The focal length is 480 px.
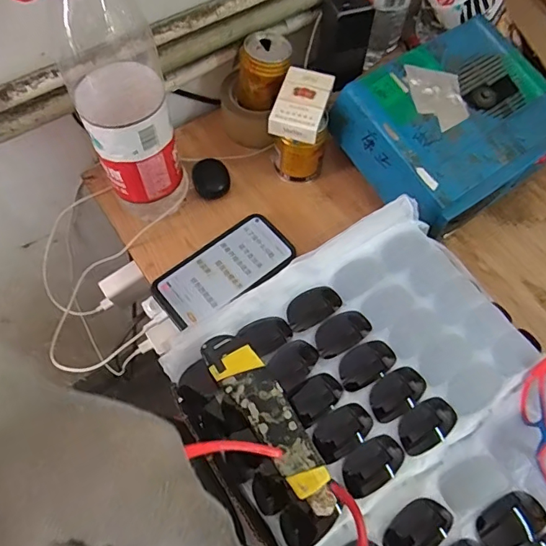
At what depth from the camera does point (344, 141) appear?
0.587 m

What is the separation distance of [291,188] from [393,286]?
0.773 ft

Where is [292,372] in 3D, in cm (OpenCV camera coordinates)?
(1.8, 9.2, 44.2)

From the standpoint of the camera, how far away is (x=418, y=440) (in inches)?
16.55

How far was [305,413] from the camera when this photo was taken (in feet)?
1.399

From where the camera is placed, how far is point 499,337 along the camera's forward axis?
442 mm

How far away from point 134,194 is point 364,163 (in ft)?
0.910

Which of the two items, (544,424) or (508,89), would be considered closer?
(544,424)

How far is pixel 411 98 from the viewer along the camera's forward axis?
55.1cm

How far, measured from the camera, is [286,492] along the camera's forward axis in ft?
1.308

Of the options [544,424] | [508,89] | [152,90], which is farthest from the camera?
[508,89]

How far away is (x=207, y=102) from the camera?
0.687 m

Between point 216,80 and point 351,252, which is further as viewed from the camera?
point 216,80

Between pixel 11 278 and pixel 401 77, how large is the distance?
0.624 m

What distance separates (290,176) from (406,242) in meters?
0.207

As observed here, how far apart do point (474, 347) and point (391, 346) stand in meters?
0.076

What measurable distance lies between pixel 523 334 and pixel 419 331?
0.100m

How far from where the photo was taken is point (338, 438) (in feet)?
1.375

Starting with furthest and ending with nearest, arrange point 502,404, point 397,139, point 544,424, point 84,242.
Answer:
point 84,242
point 397,139
point 502,404
point 544,424

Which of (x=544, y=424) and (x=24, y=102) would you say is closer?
(x=544, y=424)

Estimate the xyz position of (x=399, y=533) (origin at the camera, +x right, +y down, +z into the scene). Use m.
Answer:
(0.102, 0.210, 0.386)

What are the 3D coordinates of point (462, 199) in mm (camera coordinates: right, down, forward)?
(206, -80, 520)

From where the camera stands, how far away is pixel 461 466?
1.269ft
